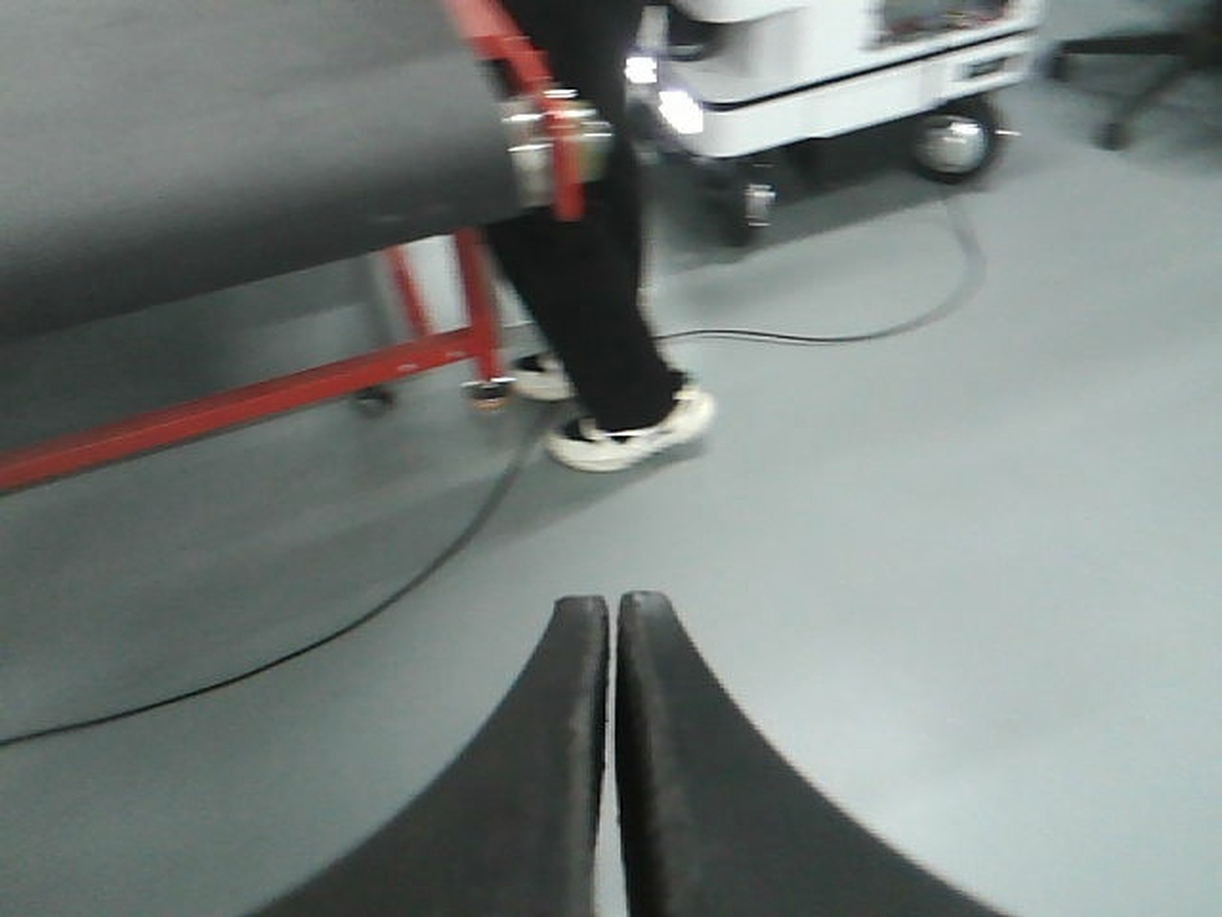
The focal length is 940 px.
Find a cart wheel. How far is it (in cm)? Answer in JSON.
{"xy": [957, 144], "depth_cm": 201.0}
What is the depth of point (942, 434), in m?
1.556
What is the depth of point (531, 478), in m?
1.553
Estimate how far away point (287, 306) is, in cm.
194.5
